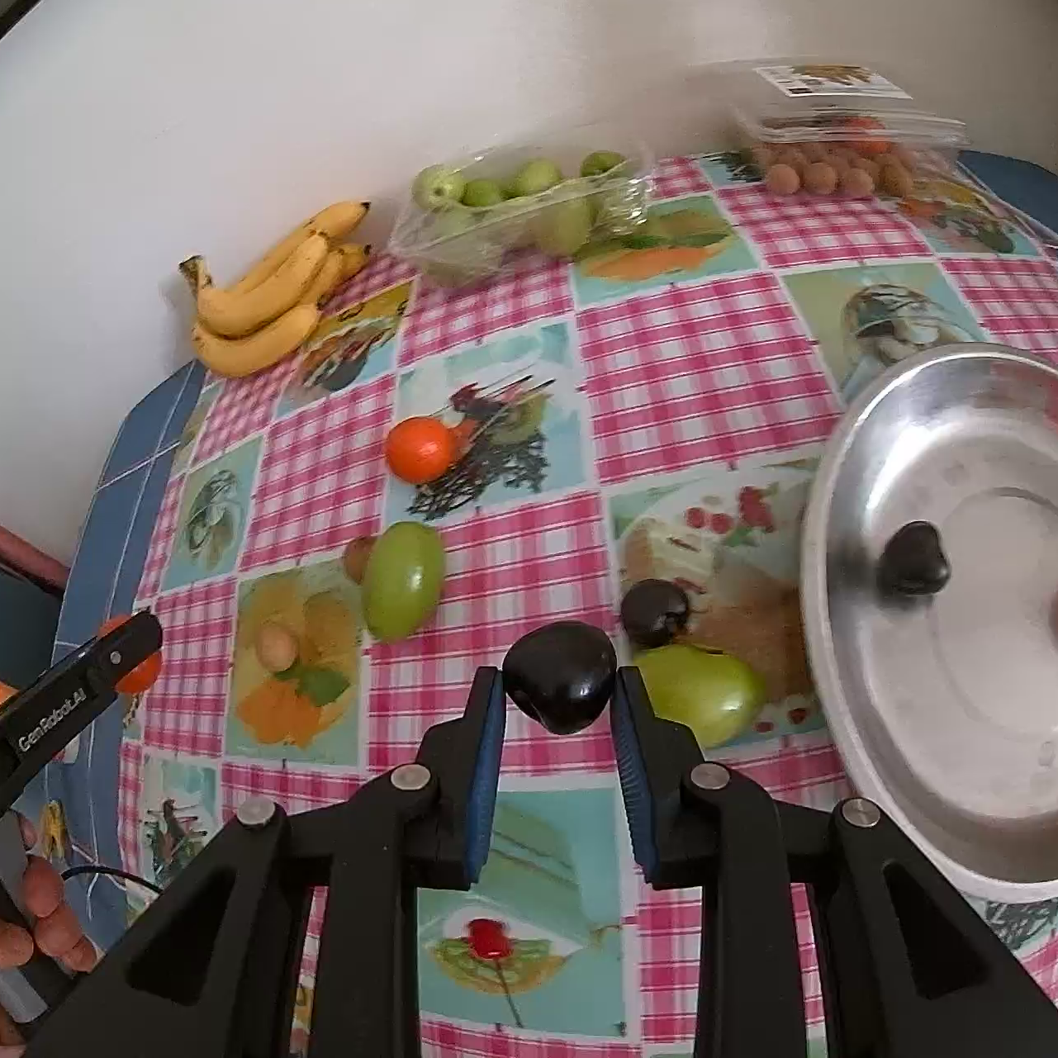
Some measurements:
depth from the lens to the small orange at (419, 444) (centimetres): 24.4
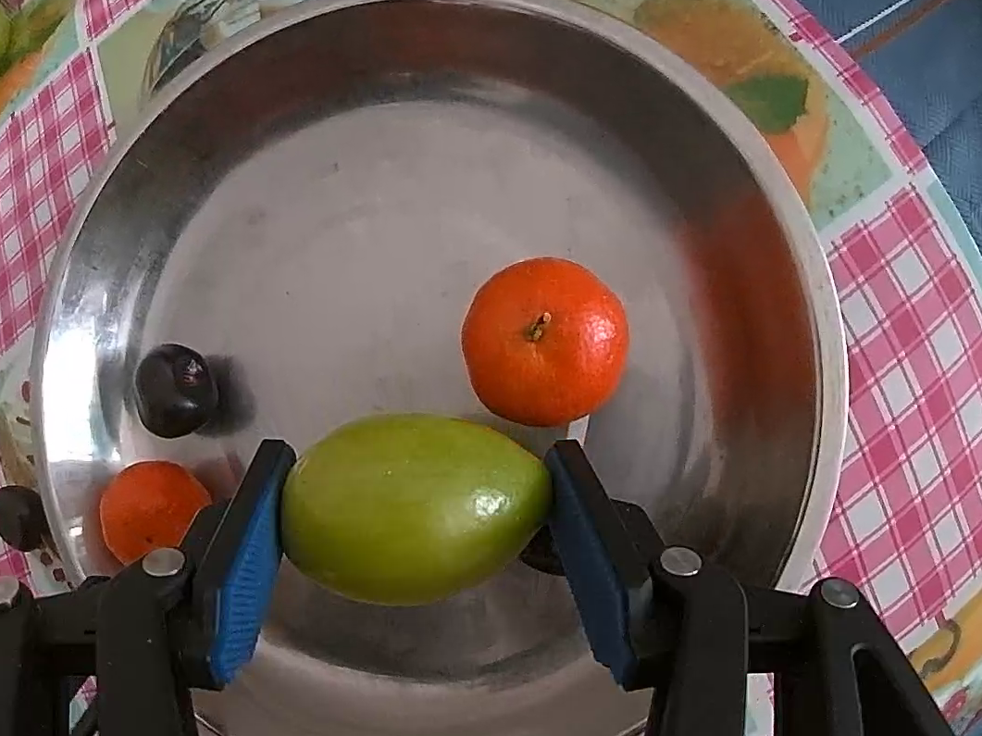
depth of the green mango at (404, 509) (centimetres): 9.5
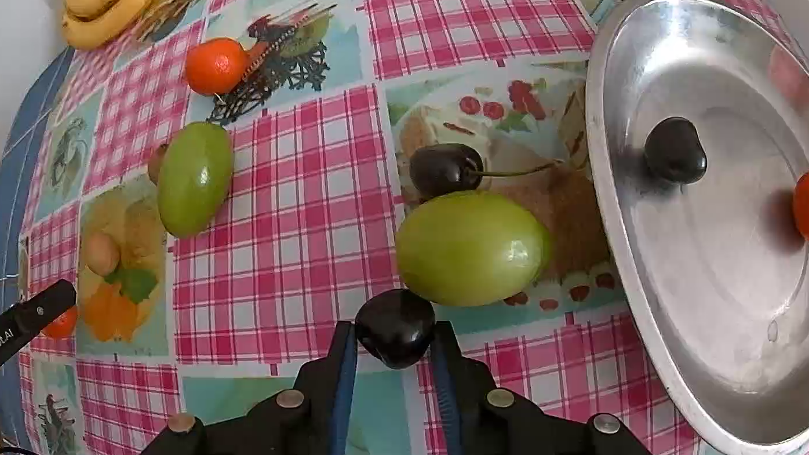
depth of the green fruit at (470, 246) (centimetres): 10.1
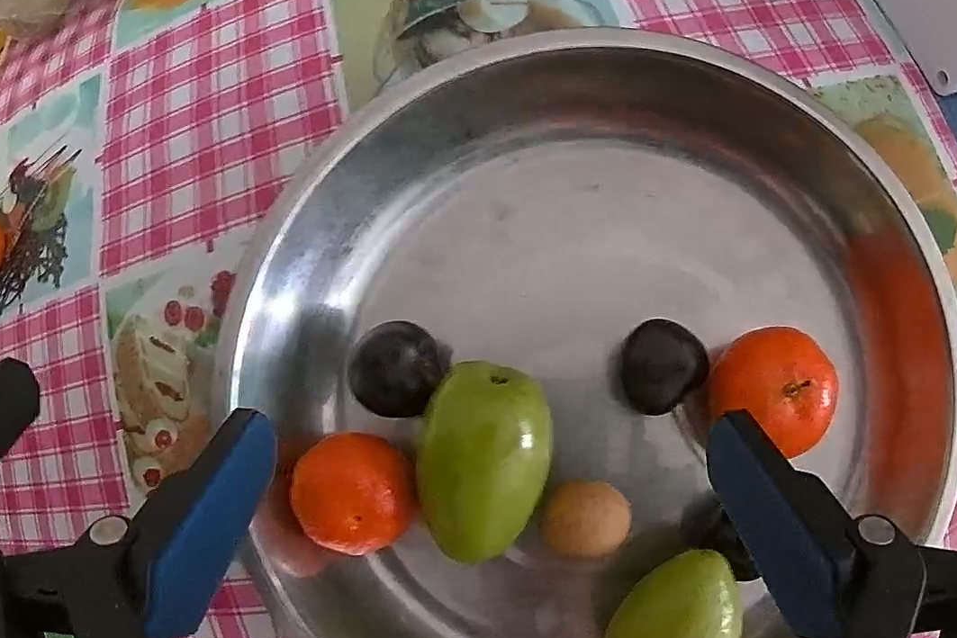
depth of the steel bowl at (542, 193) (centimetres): 18.5
